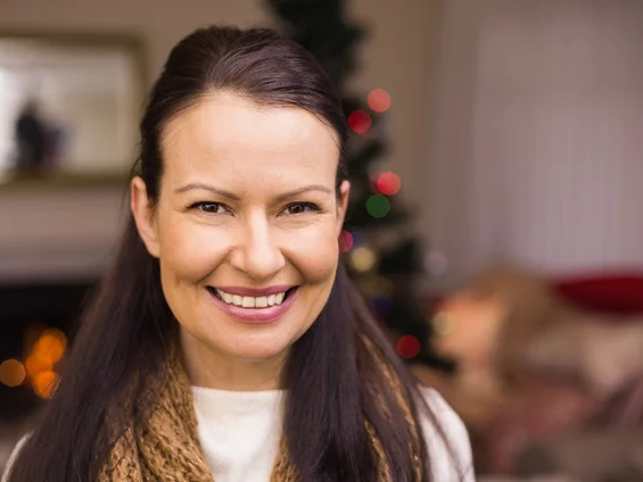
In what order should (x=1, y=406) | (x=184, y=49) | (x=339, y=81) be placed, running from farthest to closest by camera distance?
1. (x=1, y=406)
2. (x=339, y=81)
3. (x=184, y=49)

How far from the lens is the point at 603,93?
4.50 metres

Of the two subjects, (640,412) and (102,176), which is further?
(102,176)

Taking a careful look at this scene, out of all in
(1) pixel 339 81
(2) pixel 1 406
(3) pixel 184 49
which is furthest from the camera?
(2) pixel 1 406

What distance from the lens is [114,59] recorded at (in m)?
4.15

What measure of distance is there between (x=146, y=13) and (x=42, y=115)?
0.76m

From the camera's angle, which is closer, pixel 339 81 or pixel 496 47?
pixel 339 81

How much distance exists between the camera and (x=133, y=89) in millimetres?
4163

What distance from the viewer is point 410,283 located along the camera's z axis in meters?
3.04

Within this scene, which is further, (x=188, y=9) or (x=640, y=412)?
(x=188, y=9)

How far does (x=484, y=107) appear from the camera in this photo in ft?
15.1

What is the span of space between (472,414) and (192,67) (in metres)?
2.78

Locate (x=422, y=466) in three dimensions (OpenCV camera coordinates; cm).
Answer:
(12, 28, 100)

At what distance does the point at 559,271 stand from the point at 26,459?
4000mm

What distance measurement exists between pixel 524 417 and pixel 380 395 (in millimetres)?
2289

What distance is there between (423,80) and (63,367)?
13.0 ft

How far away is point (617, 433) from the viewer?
2540 millimetres

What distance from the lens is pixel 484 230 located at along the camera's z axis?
4.69 m

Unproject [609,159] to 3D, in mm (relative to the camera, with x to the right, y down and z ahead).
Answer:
(1608, -454, 4531)

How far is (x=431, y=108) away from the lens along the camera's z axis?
473 centimetres

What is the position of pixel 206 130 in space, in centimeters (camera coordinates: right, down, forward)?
(-12, -12, 85)

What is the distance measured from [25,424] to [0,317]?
3.14m

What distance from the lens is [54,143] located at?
4.09 m
